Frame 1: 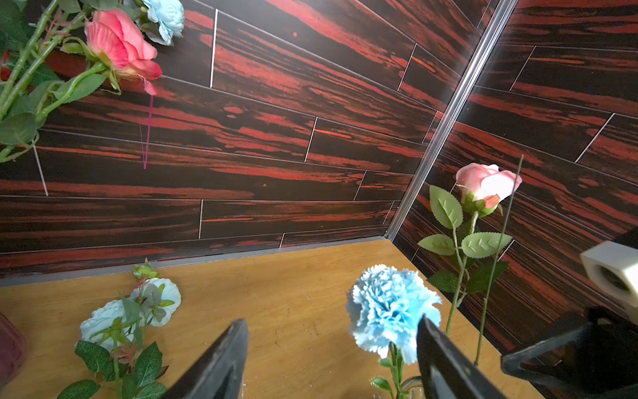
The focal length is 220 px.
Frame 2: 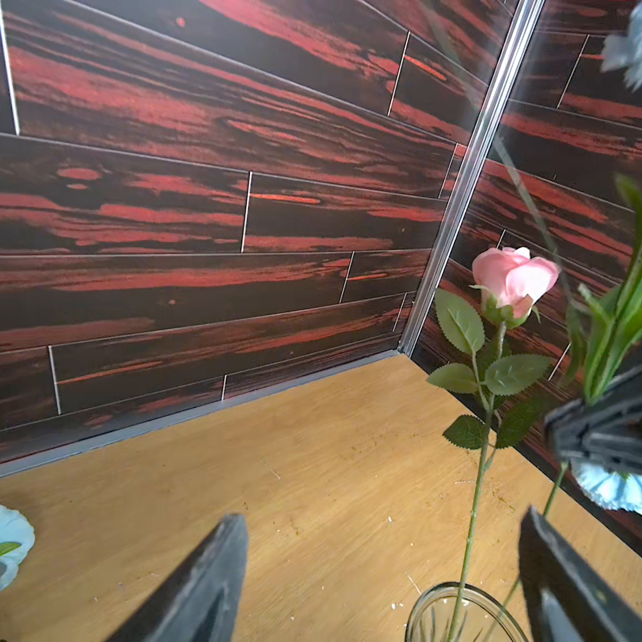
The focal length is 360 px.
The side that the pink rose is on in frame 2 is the right.
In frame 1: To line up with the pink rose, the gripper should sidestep left.
